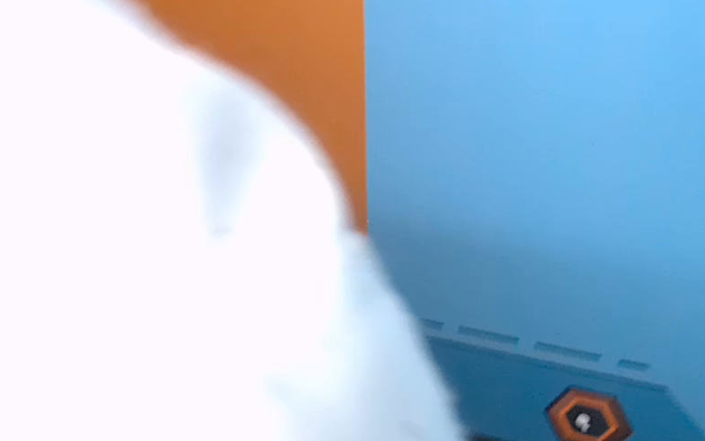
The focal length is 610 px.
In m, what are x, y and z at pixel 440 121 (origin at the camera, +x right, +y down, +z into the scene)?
(0.046, -0.051, 0.331)

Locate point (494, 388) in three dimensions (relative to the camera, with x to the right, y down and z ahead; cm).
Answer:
(8.7, 9.6, 40.0)

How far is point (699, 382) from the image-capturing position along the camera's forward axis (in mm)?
356

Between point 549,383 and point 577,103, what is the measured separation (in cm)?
16.6

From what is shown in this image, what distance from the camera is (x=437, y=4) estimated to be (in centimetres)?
30.3

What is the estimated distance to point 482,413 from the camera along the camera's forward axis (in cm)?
41.2

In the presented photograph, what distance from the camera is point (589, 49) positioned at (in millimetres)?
293

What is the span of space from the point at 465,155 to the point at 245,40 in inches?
5.51

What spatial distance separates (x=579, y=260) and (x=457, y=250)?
65 mm

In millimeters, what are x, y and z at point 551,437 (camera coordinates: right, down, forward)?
(122, 125, 404)

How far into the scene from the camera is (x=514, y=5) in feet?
0.961

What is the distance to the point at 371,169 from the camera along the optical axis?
1.171 ft

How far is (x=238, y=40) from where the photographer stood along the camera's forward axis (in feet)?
1.132

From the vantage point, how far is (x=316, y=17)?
32.5cm

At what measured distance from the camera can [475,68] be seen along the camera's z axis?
312 mm
